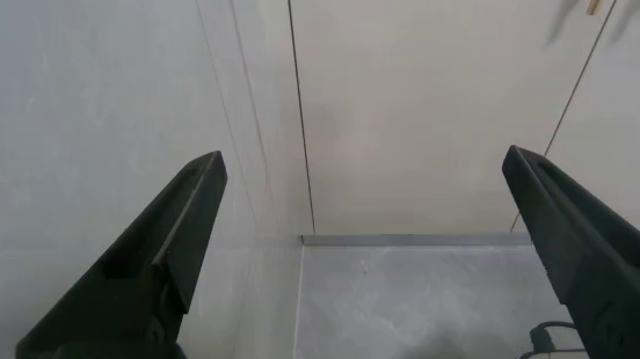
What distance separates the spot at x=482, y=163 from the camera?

62 cm.

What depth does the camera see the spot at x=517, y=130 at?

57 cm.

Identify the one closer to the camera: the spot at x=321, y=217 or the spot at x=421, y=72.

The spot at x=421, y=72.

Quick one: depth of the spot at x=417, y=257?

84 cm.

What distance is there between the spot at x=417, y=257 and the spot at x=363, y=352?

25 cm.

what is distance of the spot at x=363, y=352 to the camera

70 cm.

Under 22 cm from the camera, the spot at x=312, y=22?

No.

